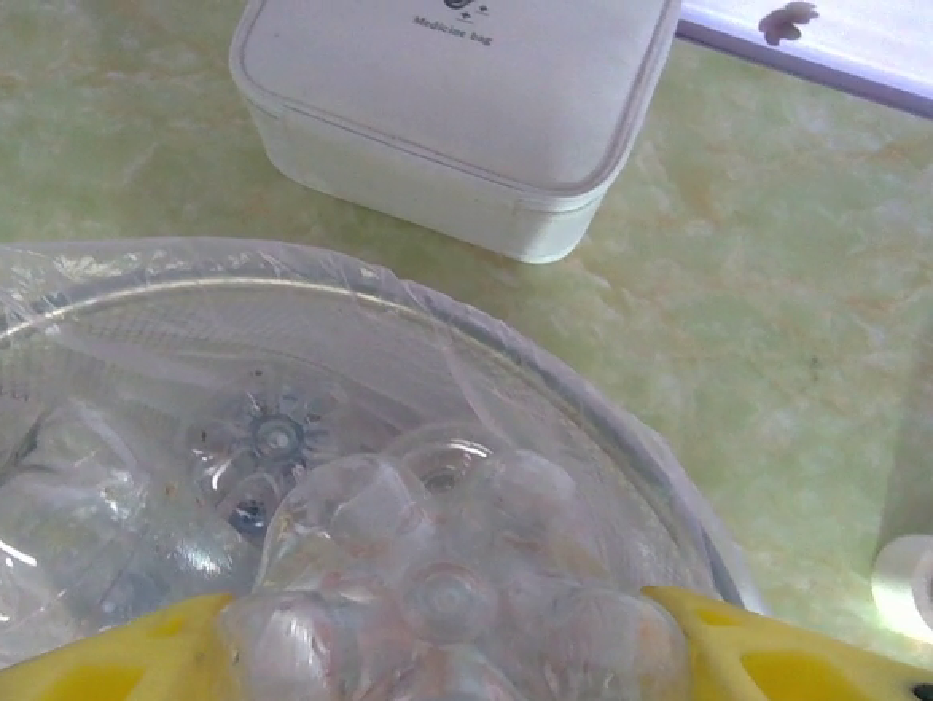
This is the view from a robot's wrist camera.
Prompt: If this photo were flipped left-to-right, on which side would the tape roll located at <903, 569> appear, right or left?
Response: left

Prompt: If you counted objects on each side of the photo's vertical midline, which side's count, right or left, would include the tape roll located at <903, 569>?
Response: right

